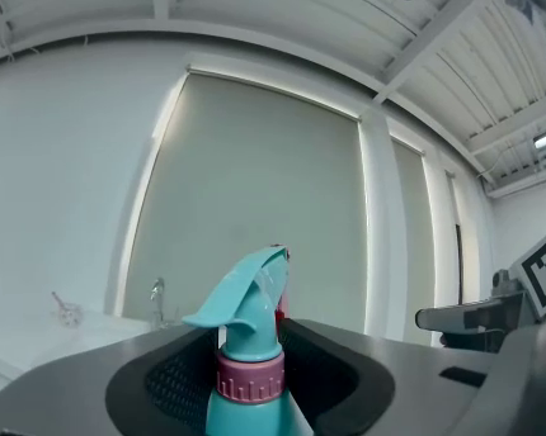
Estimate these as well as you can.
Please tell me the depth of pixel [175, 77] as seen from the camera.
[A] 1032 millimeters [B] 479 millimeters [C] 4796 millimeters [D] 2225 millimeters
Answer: A
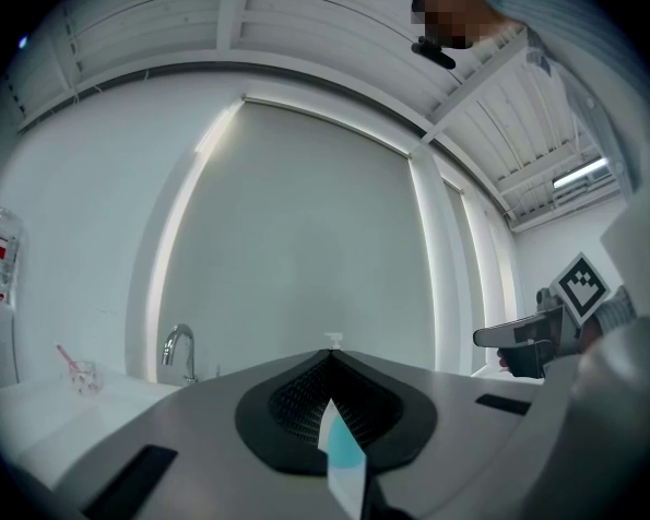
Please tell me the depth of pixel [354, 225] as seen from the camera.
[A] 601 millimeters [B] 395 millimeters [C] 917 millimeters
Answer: C
